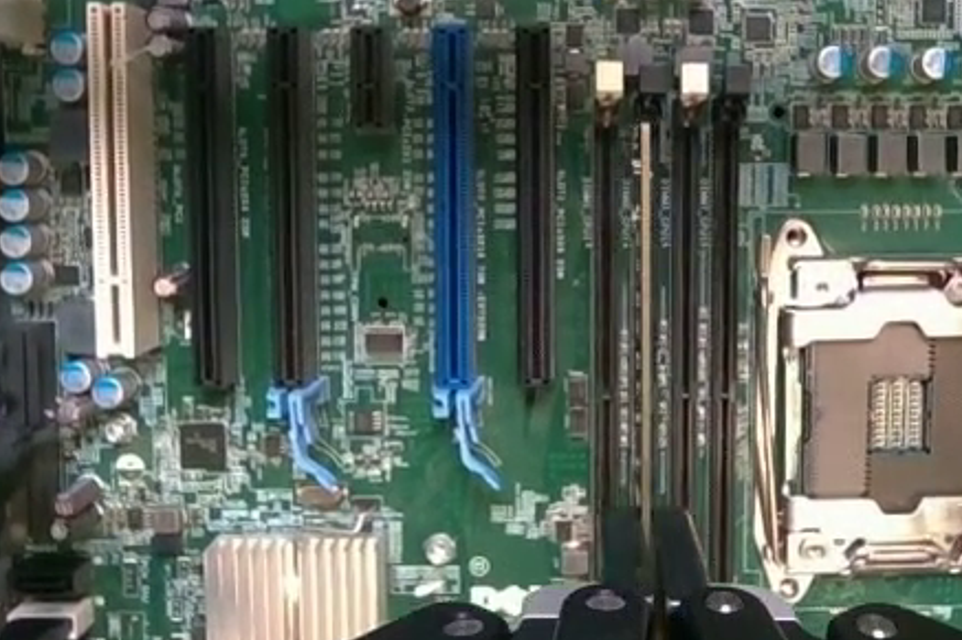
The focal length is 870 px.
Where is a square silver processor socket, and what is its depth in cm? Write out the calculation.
Position in the image: (894, 421)
Endpoints: (899, 260), (899, 572)
Apparent size = 572 - 260 = 312 px
True size ≈ 8.4 cm
Distance from the camera = focal length × true size / apparent size = 870 × 8.4 / 312 = 23.4 cm
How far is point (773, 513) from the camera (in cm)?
22.5
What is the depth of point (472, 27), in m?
0.223
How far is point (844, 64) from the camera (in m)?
0.219
